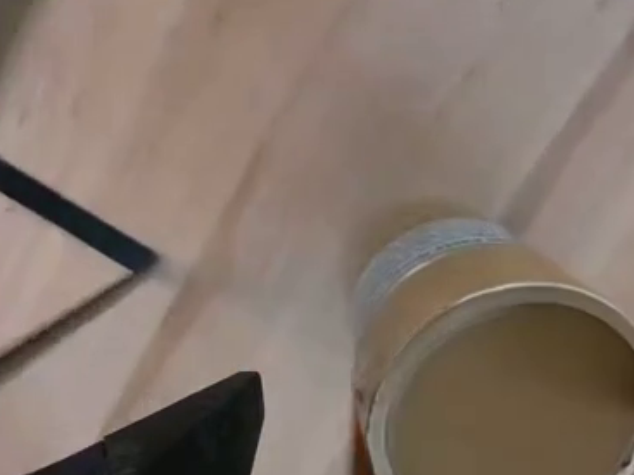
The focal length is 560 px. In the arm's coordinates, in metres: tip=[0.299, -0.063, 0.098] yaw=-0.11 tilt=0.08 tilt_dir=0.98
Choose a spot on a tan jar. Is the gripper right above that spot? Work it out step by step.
Tan jar: at (505, 408)
Going straight down, the gripper lands at: (447, 390)
Gap right in the image ≈ 0.010 m
Gap up in the image ≈ -0.002 m
Image right, in the arm's axes = (cos(yaw), sin(yaw)) = (cos(-0.11), sin(-0.11)) = (0.994, -0.110)
Image up, in the arm's axes = (-sin(yaw), cos(yaw)) = (0.110, 0.994)
Move = gap right × image right + gap up × image up = 0.010 × (0.994, -0.110) + (-0.002) × (0.110, 0.994) = (0.010, -0.003) m
Target = tip + move = (0.299, -0.063) + (0.010, -0.003) = (0.309, -0.066) m
Distance to move = √(0.010² + (-0.003)²) = 0.010 m
Lined up (within 0.02 m)? 0.010 < 0.02, so yes
